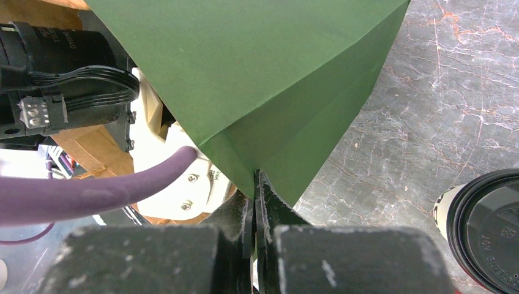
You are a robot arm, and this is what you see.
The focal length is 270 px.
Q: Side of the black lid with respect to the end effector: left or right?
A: Right
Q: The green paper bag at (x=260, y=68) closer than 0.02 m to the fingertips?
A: No
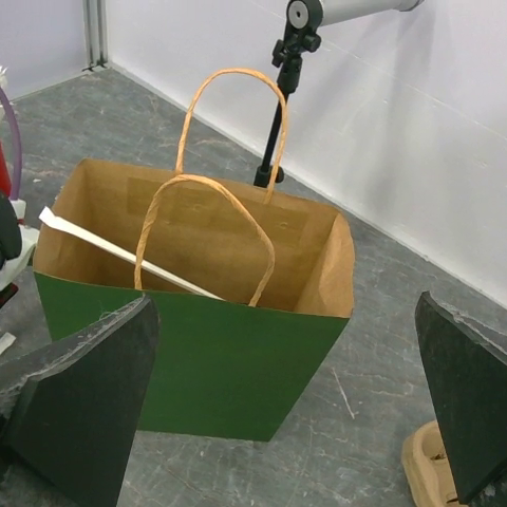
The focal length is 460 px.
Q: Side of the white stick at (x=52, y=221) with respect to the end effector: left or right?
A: Left
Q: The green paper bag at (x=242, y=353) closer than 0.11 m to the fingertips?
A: No
